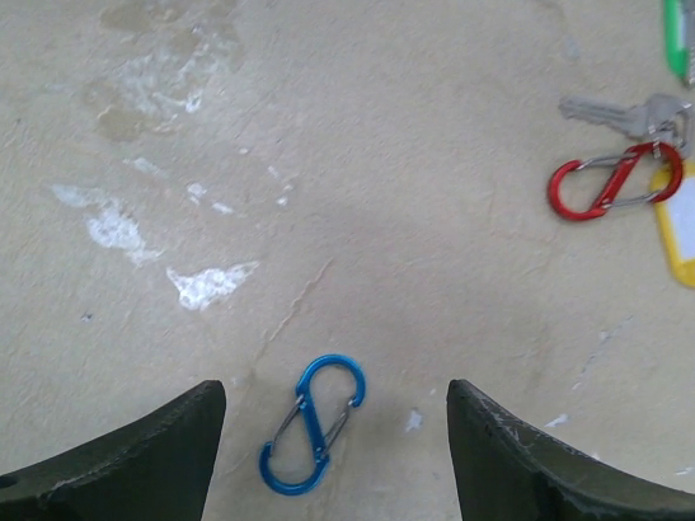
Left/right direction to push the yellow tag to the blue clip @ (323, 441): left.
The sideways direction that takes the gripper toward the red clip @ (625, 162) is right.
